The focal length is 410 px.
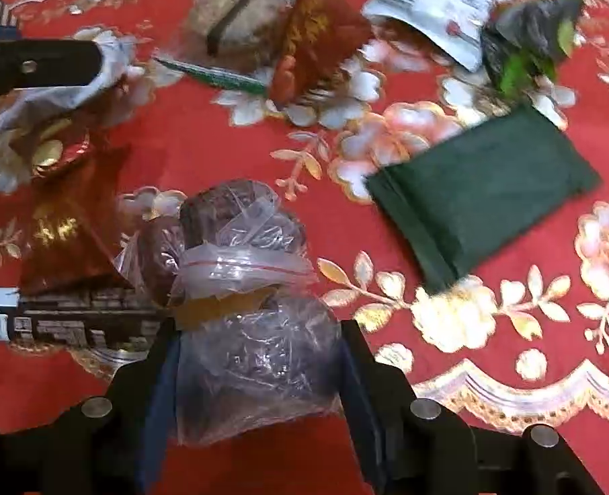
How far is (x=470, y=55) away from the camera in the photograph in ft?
0.568

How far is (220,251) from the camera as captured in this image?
101 mm

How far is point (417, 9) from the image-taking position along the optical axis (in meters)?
0.174

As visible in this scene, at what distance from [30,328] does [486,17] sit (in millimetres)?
250

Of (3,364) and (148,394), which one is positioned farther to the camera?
(3,364)

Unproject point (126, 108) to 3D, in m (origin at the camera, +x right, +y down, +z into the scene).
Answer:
(-0.089, -0.070, 0.187)

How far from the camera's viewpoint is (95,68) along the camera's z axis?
0.139 metres

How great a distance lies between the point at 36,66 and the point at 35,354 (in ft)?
0.377

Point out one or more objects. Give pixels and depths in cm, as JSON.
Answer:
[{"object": "red candy", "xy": [62, 150], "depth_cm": 14.2}, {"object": "red-gold packet", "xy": [318, 35], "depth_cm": 14.3}, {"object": "white packet", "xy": [116, 52], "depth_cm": 17.2}, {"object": "dark green packet", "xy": [479, 190], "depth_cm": 14.5}, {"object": "brown cracker pack", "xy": [244, 9], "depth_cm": 17.5}, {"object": "crumpled dark wrapper", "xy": [533, 42], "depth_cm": 14.0}]

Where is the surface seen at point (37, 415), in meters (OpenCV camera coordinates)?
(-0.106, 0.070, 0.133)

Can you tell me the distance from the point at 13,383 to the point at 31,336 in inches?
1.06

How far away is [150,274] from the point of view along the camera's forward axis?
104 millimetres

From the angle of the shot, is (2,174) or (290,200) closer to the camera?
(290,200)

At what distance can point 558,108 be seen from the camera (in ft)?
0.543

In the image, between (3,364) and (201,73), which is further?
(201,73)

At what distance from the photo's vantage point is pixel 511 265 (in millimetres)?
142

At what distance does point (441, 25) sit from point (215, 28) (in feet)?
0.357

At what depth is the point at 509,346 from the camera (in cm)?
13.2
